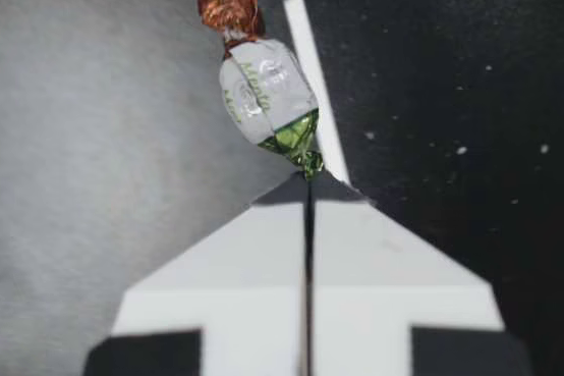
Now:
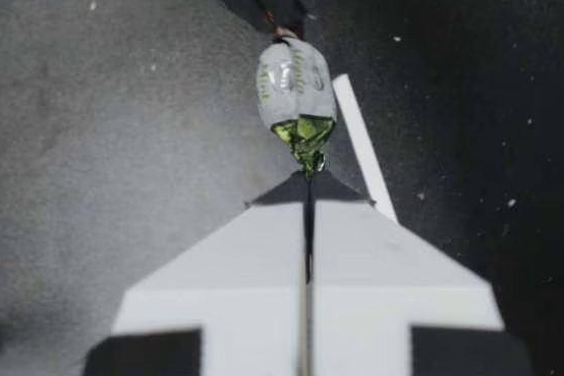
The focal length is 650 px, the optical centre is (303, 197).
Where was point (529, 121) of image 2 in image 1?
[489, 67]
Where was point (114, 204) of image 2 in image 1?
[24, 116]
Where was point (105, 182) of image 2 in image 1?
[14, 91]
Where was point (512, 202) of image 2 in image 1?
[462, 150]
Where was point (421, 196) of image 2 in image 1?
[370, 135]
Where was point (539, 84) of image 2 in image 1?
[502, 28]
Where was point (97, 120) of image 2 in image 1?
[8, 18]
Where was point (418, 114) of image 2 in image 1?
[375, 48]
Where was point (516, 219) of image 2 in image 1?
[465, 167]
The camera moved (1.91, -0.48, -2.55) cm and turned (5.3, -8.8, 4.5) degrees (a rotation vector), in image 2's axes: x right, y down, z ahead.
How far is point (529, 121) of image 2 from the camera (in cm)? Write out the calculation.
Match in image 1: (489, 67)
Lens distortion: small
With the camera's turn undone = (489, 67) rotated by (-5.3, 8.8, -4.5) degrees = (590, 104)
Parallax in x = 590 − 529 = 61 px
Pixels from centre = 590 − 303 = 287 px
Depth = (focal length × move right − pixels from centre × move ahead) ÷ parallax = (650 × 1.91 − 287 × (-2.55)) ÷ 61 = (1241.5 − (-731.85)) ÷ 61 = 1973.35 ÷ 61 = 32.4 cm
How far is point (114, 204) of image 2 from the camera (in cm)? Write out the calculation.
Match in image 1: (24, 116)
Lens distortion: small
With the camera's turn undone = (24, 116) rotated by (-5.3, 8.8, -4.5) degrees = (134, 196)
Parallax in x = 134 − 114 = 20 px
Pixels from centre = 134 − 303 = -169 px
Depth = (focal length × move right − pixels from centre × move ahead) ÷ parallax = (650 × 1.91 − (-169) × (-2.55)) ÷ 20 = (1241.5 − 430.95) ÷ 20 = 810.55 ÷ 20 = 40.5 cm
